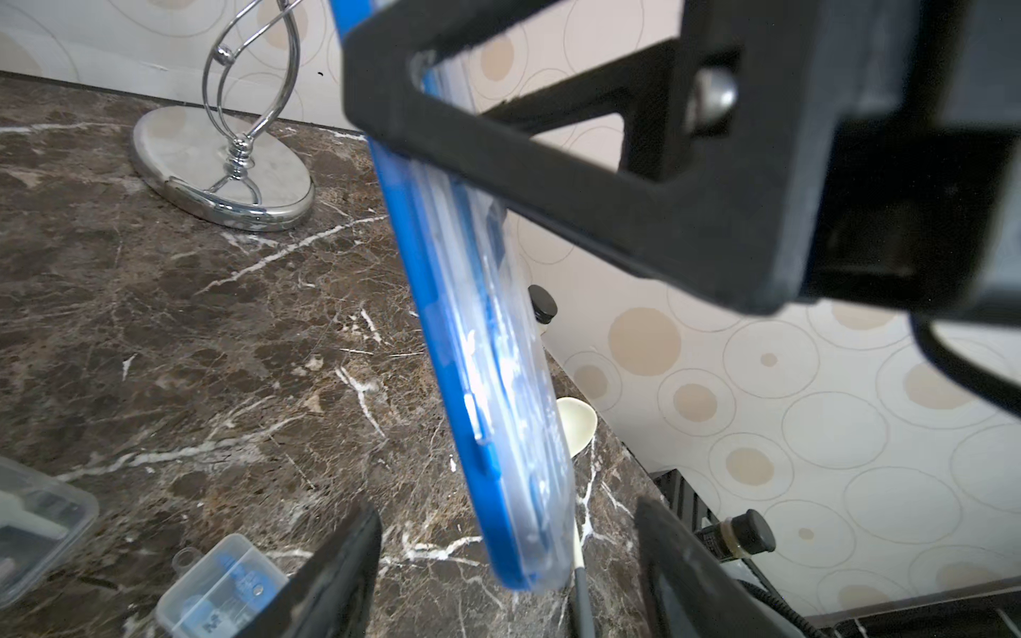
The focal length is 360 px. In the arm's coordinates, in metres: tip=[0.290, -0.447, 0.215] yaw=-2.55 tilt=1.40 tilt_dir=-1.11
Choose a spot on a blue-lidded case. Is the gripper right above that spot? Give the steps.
Blue-lidded case: at (476, 373)
Where the gripper would land: (506, 520)
Error right in the picture ≈ -0.030 m
Error up in the picture ≈ 0.011 m
Picture right, in the arm's axes = (cos(yaw), sin(yaw)) = (cos(-2.55), sin(-2.55)) = (-0.830, -0.558)
Picture up, in the arm's axes = (-sin(yaw), cos(yaw)) = (0.558, -0.830)
Move = error right × picture right + error up × picture up = -0.030 × (-0.830, -0.558) + 0.011 × (0.558, -0.830) = (0.031, 0.008) m
Goal = tip + move = (0.290, -0.447) + (0.031, 0.008) = (0.321, -0.439) m
Length of the move = √(0.031² + 0.008²) = 0.032 m
Lined up (within 0.02 m)? 0.032 ≥ 0.02, so no
